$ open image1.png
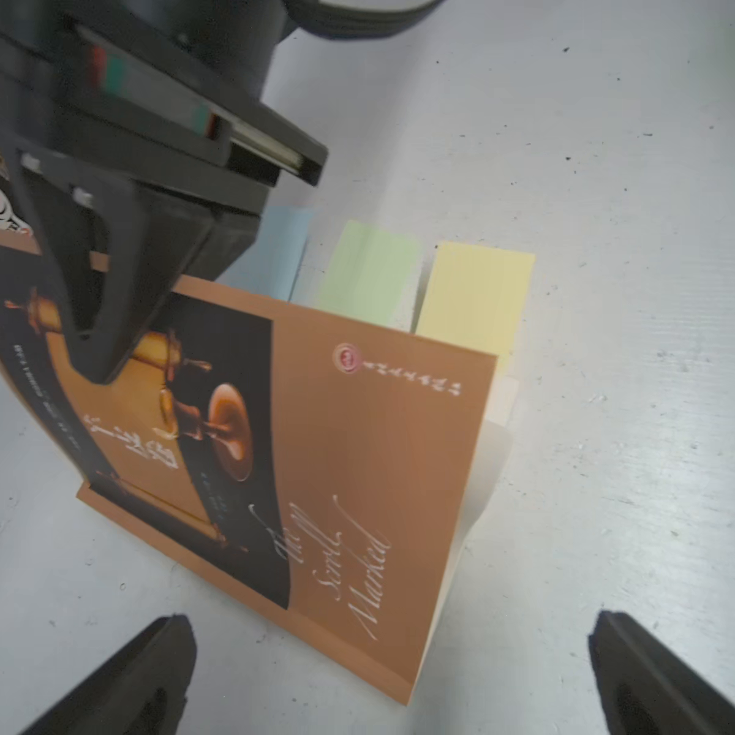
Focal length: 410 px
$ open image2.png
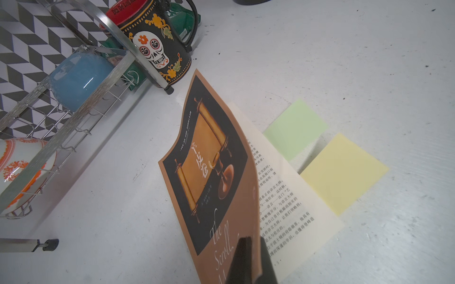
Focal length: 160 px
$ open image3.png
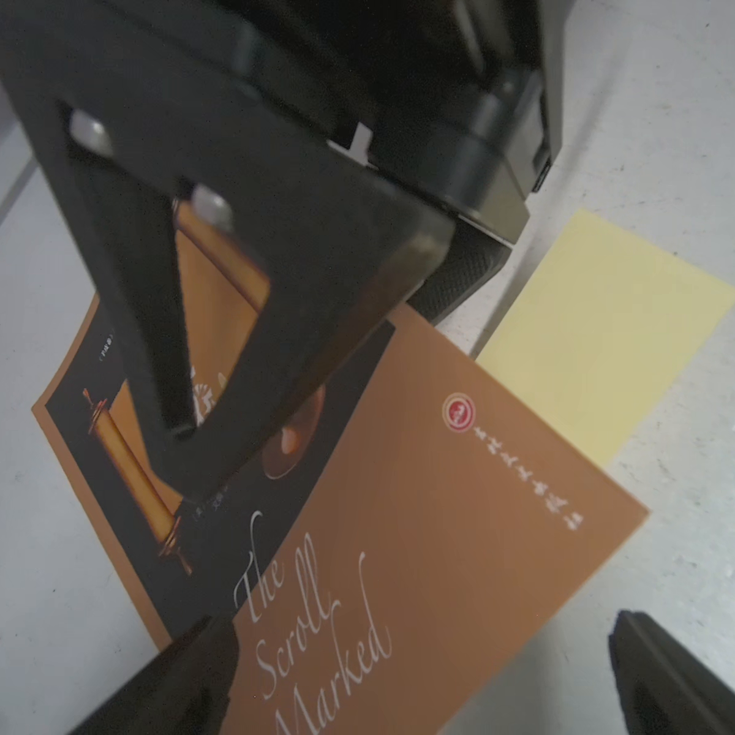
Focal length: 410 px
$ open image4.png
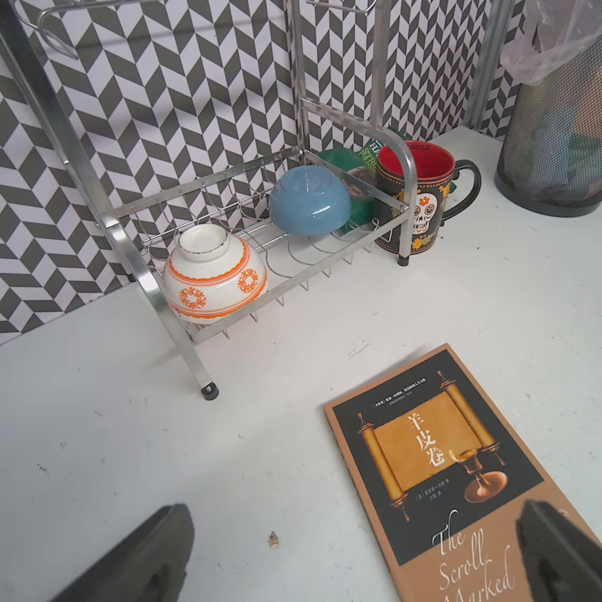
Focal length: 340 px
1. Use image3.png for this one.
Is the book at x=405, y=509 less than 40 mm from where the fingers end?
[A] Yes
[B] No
A
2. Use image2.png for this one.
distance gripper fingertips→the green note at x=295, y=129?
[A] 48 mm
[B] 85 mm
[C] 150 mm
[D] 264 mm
C
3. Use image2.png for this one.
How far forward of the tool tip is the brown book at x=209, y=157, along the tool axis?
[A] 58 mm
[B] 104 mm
B
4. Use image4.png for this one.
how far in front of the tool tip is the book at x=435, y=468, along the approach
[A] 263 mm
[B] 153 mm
B
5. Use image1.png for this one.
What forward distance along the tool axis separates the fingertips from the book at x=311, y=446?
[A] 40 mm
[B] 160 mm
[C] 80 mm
A
